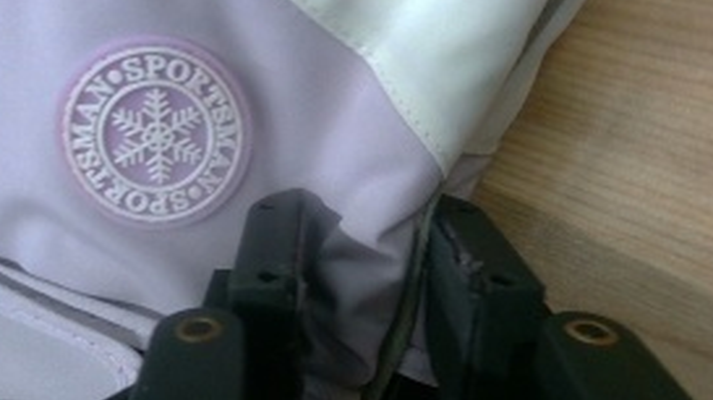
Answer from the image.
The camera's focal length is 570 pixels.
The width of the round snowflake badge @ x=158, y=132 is 3.1 cm.
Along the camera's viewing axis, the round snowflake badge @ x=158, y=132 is 9.5 cm out.
